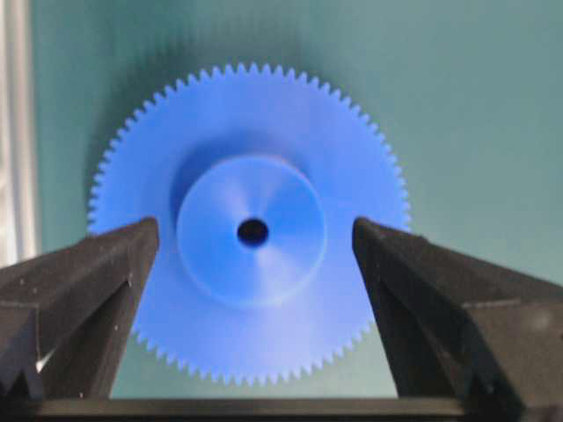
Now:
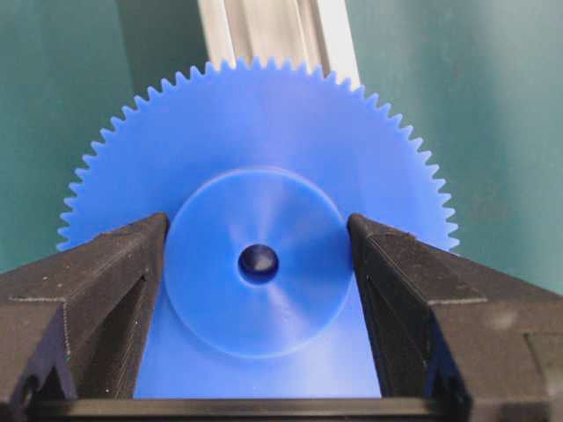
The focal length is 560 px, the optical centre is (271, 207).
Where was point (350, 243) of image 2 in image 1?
moved
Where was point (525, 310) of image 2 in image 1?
on the gripper
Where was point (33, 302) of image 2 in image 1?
on the gripper
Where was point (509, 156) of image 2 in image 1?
out of view
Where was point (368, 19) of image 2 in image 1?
out of view
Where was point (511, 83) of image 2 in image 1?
out of view
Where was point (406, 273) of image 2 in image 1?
on the gripper
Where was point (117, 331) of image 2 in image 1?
on the gripper
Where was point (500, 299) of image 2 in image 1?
on the gripper
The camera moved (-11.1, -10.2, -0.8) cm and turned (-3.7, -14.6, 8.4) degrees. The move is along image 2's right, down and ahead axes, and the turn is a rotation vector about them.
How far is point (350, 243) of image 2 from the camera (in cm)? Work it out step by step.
Same point in image 1: it moved, so can't triangulate
Depth by eye ~ 16.1 cm
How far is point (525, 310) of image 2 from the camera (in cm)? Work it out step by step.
Same point in image 1: it moves with the camera, so can't triangulate
Depth by eye ~ 9.2 cm
